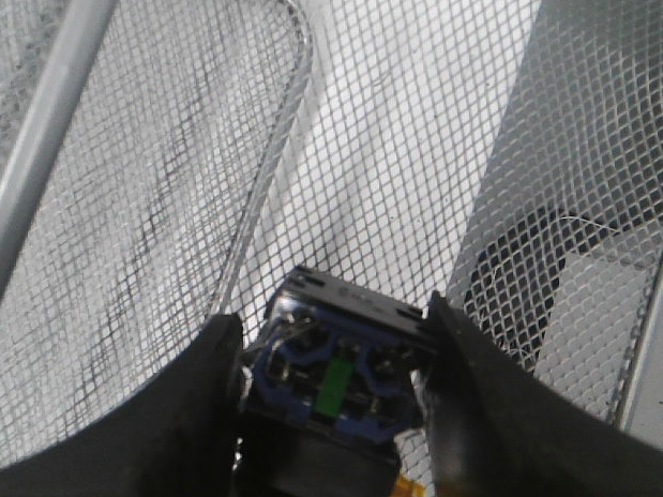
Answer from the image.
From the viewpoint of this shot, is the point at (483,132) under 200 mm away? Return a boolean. false
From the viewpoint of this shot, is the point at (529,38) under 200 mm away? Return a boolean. false
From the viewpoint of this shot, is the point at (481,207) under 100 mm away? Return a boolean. false
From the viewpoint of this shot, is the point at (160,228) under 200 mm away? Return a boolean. false
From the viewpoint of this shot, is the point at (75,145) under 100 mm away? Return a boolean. false
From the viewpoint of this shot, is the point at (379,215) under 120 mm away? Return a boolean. false
